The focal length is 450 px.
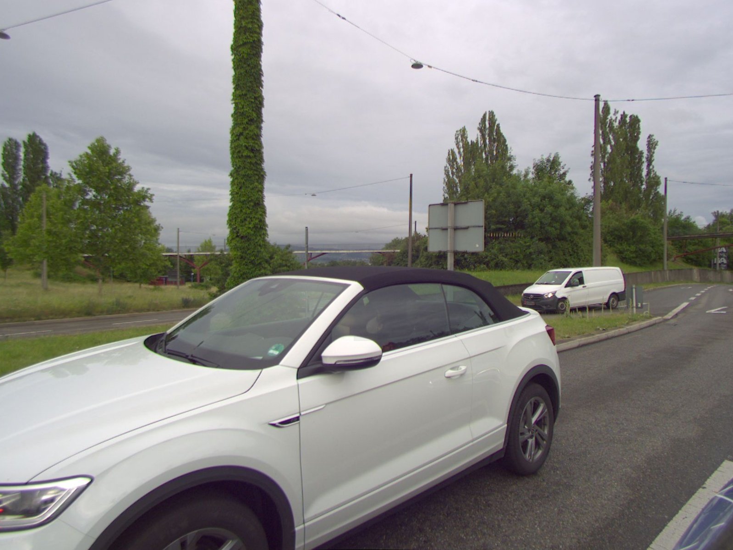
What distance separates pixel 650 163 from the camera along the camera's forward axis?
73.8m

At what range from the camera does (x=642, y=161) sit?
77.1 metres

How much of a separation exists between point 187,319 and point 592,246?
3497cm

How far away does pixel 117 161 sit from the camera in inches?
1175

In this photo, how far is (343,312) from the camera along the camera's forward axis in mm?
3069

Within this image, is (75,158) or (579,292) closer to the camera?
(579,292)

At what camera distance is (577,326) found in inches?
446

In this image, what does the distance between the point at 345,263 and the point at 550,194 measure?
32815 mm

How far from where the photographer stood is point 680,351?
28.4 ft

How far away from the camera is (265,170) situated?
14757mm

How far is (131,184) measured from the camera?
1214 inches

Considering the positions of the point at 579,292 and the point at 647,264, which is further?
the point at 647,264

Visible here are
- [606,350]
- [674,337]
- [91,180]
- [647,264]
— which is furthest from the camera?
[647,264]

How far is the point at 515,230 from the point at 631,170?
56.3 meters

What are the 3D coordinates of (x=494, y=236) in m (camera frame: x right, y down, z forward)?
(9.73, -2.81, 34.54)

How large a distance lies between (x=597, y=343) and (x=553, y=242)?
994 inches

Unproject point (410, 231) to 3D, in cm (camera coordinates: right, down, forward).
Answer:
(411, -396, 4275)

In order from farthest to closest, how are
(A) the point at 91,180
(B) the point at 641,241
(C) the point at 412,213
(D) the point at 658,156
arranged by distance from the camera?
(D) the point at 658,156 > (B) the point at 641,241 > (C) the point at 412,213 > (A) the point at 91,180

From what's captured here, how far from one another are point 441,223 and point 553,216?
68.2 ft

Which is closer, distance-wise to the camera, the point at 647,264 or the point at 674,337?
the point at 674,337

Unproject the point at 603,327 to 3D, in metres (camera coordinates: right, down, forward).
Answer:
(5.82, 1.25, 11.20)

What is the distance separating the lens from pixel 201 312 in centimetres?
321

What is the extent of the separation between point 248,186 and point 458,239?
6.76 m
